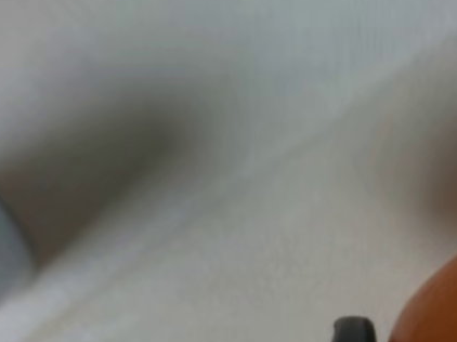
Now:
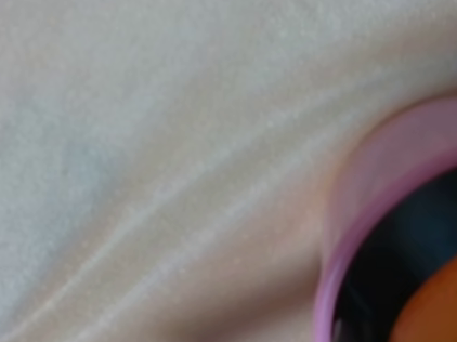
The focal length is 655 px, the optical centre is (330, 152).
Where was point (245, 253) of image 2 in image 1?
out of view
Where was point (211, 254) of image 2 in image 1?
out of view
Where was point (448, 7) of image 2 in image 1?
out of view
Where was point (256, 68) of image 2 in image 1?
out of view
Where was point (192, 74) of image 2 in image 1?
out of view
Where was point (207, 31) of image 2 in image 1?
out of view
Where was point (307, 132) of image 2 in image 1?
out of view
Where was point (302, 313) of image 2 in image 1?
out of view
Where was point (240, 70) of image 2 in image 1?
out of view
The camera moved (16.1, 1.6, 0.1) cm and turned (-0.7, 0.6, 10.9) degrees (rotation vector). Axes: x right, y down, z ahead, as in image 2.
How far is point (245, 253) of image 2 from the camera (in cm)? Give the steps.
In image 1: out of view, so can't triangulate
Depth ≈ 19.9 cm
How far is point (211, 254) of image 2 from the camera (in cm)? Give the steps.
In image 1: out of view, so can't triangulate
Depth ≈ 19.9 cm
